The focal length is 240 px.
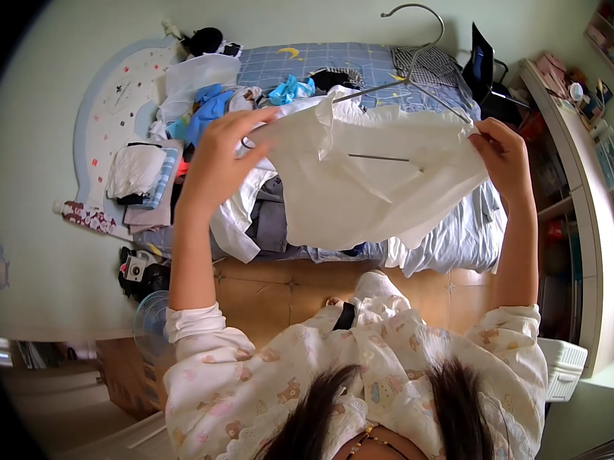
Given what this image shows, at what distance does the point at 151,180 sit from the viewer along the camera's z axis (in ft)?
3.219

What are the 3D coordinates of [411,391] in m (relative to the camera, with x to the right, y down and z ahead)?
(0.095, 0.154, 0.169)

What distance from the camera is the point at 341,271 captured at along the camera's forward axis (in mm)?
1436

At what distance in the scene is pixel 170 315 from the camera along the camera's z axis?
29.9cm

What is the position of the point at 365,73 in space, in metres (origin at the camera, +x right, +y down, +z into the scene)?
(0.337, -0.973, 1.195)

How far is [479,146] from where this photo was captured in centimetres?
21.7

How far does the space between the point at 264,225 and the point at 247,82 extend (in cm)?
104.1

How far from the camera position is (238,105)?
1092 mm

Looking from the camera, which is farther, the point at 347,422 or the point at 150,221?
the point at 150,221

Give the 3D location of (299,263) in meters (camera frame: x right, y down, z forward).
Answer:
(-0.046, 0.205, 1.456)

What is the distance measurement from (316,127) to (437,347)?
0.318 metres

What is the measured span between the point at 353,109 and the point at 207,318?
0.352 meters

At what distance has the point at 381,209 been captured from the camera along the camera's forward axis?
42.7cm

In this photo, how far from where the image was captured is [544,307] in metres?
1.165

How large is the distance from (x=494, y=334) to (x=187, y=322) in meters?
0.440

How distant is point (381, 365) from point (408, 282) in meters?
1.207

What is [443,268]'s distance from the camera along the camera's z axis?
953mm

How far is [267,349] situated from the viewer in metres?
0.329

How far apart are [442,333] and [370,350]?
0.374ft
